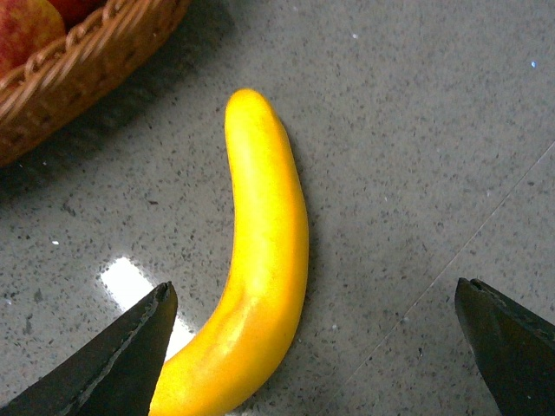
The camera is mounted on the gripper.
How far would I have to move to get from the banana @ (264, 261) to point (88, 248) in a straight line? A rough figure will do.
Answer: 4 inches
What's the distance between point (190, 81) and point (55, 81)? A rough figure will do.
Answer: 4 inches
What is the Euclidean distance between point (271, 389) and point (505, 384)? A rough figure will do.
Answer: 5 inches
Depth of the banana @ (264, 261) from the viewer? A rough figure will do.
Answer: 6 inches
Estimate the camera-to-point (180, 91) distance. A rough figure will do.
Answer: 9 inches
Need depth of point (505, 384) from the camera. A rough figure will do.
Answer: 3 inches
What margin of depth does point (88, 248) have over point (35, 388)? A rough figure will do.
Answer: 6 inches
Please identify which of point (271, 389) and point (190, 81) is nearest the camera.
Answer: Point (271, 389)
